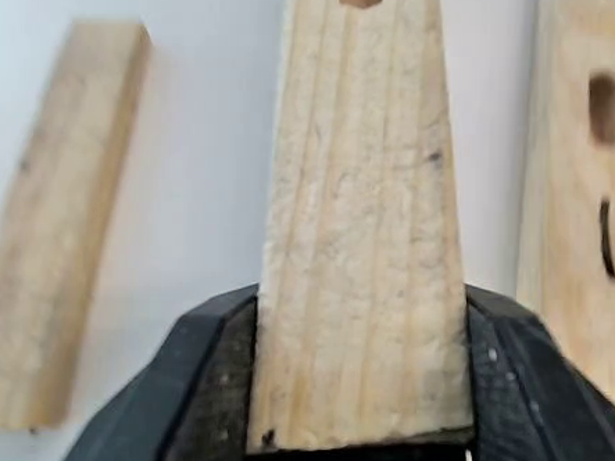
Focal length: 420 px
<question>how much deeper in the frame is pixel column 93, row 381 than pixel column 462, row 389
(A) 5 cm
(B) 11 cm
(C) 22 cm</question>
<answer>(A) 5 cm</answer>
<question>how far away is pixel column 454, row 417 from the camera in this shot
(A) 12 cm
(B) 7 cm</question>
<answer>(B) 7 cm</answer>
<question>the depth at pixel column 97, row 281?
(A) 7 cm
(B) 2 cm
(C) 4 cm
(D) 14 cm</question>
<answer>(D) 14 cm</answer>
